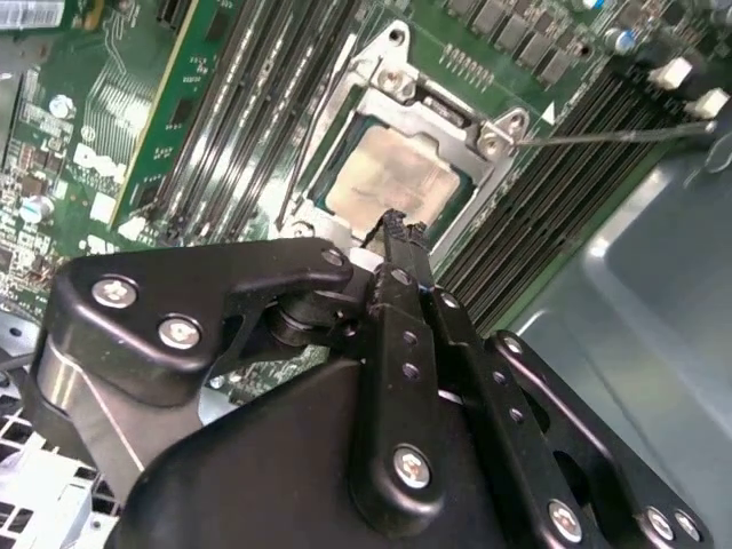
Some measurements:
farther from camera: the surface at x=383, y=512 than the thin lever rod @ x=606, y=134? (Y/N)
N

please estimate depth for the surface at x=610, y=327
0.176 m

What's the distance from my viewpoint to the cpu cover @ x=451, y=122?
0.169 m

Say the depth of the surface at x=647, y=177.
0.190 m

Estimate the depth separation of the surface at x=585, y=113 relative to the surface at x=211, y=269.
0.087 m

